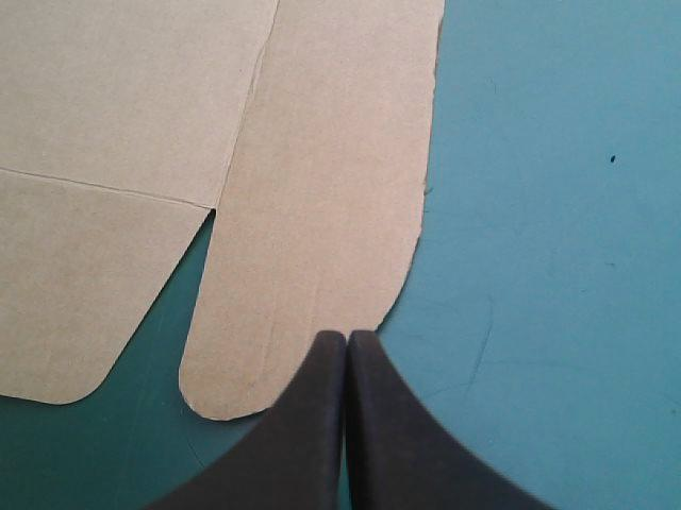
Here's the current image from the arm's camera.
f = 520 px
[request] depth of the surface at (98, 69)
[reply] 0.284 metres
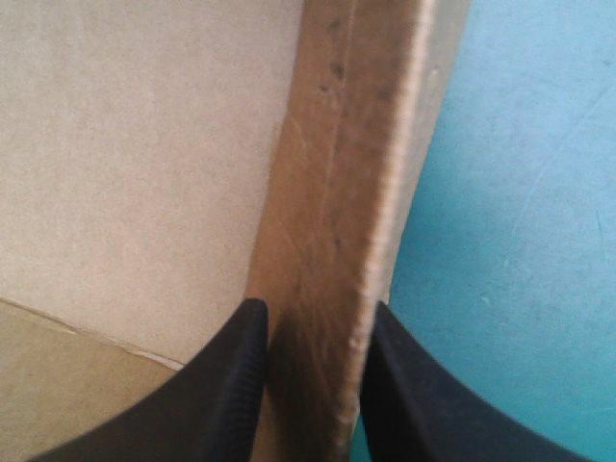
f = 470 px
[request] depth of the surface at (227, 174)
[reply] 0.198 metres
